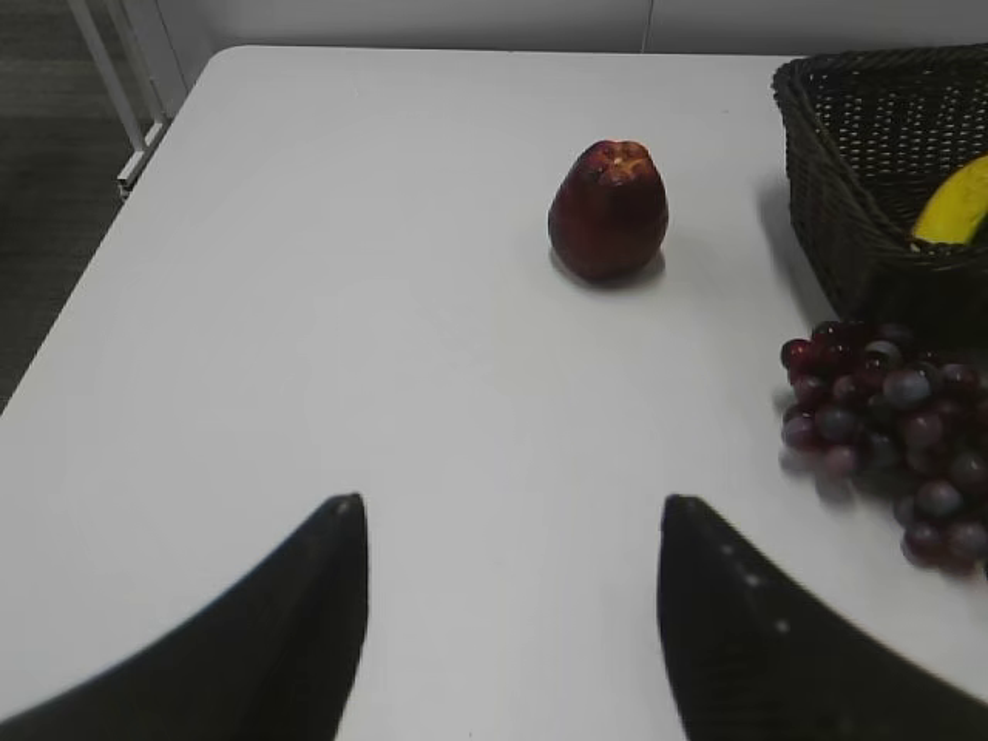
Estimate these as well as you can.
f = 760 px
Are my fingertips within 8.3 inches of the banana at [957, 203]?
no

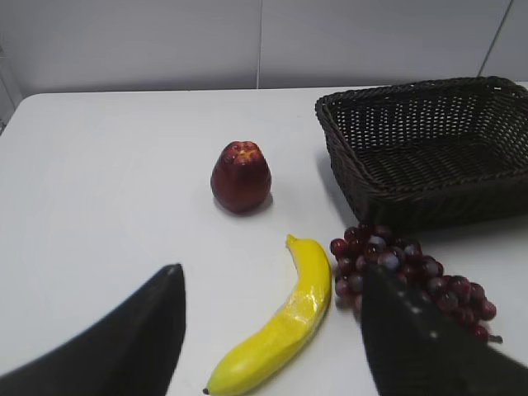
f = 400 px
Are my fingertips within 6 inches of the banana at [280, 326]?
no

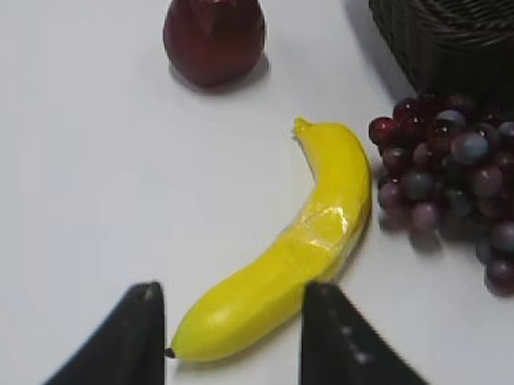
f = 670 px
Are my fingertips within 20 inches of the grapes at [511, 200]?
yes

